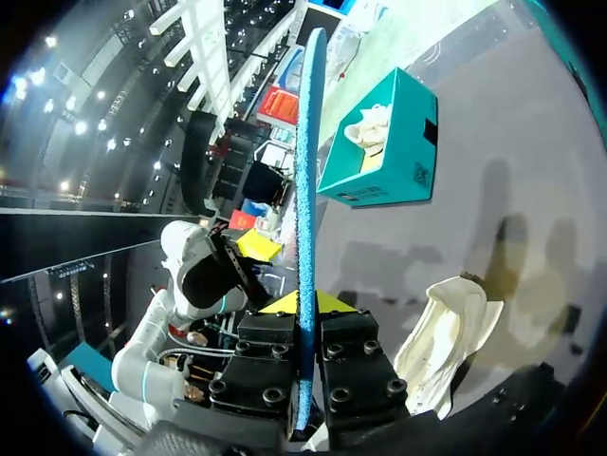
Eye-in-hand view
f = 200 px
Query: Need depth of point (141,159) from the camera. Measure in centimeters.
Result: 454.1 cm
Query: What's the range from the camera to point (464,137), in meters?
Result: 0.286 m
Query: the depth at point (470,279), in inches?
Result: 8.6 in
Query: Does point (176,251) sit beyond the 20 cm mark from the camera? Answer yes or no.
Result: yes
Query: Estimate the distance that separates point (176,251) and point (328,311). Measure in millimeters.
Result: 335 mm
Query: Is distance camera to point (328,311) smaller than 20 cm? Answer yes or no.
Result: yes
